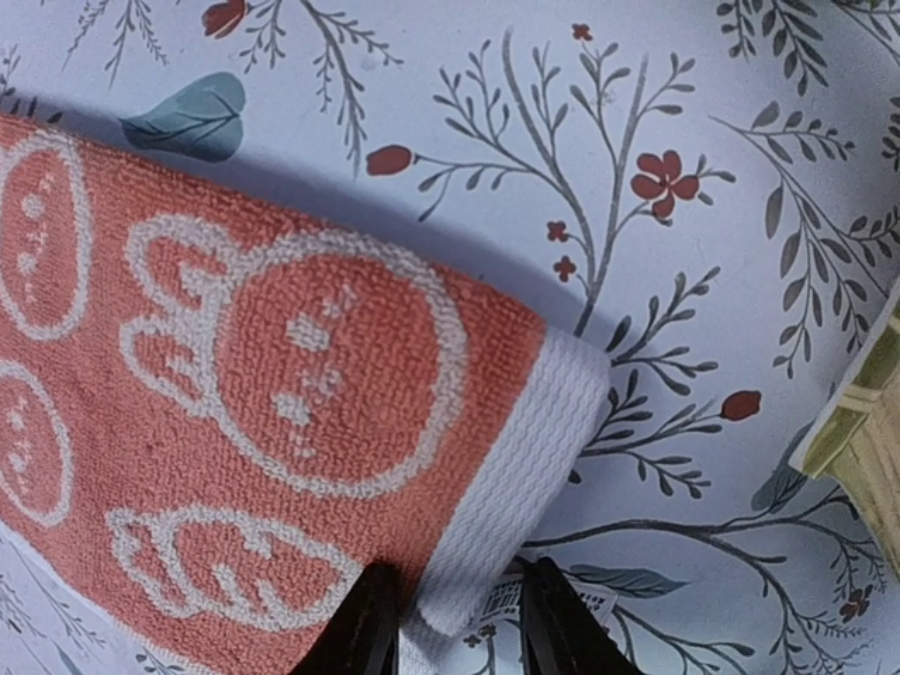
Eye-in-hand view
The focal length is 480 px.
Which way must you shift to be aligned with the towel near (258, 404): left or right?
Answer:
Left, no doubt.
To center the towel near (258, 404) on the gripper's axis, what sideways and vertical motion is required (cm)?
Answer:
You'd move 3.7 cm to the left and 4.0 cm up.
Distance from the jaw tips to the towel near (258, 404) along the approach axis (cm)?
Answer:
0.8 cm ahead.
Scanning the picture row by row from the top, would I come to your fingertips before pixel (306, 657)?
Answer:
Yes.
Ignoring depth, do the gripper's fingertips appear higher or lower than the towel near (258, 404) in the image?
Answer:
The gripper's fingertips are lower in the image.
